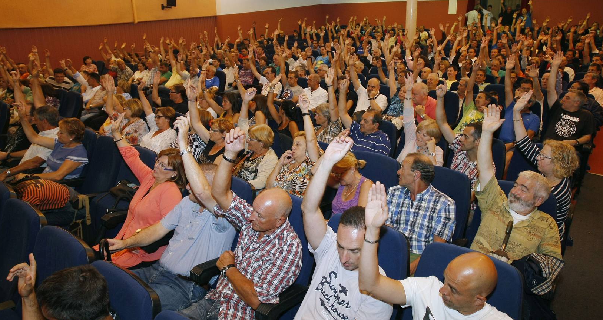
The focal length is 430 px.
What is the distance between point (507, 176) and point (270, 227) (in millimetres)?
2789

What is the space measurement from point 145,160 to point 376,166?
1994mm

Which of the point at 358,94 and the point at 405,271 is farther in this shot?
the point at 358,94

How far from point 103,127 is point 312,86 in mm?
2937

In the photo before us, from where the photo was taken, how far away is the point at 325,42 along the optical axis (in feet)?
51.2

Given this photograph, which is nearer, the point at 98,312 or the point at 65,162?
the point at 98,312

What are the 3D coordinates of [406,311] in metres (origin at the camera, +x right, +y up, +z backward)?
(0.53, -0.76, -2.14)

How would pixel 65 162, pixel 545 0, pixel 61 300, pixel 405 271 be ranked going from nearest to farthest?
1. pixel 61 300
2. pixel 405 271
3. pixel 65 162
4. pixel 545 0

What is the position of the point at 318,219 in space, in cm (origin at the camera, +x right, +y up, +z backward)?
(9, -31, -221)

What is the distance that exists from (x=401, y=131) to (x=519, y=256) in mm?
2838

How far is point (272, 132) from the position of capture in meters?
3.86

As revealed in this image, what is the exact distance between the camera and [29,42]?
11.2 metres

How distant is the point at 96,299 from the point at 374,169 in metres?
2.37

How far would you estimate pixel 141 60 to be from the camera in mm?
9638

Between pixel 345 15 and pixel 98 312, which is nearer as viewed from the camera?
pixel 98 312

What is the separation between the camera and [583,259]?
3550mm

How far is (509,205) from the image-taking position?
256 cm

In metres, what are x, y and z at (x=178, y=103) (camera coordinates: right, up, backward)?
(-1.81, 0.82, -6.25)

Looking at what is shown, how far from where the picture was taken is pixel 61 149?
4.13 metres

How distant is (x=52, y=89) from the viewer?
263 inches

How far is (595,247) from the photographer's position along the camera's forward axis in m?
3.72

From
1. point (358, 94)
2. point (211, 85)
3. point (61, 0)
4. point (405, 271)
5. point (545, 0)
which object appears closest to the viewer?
point (405, 271)

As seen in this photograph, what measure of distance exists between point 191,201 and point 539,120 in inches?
160
